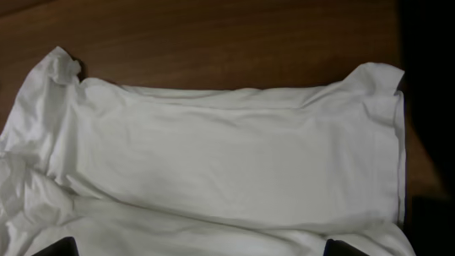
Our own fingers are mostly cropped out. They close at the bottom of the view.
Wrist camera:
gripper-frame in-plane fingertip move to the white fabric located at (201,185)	Left: 9 mm and down: 126 mm
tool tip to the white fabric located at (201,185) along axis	248 mm
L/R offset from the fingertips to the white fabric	Left: 9 mm
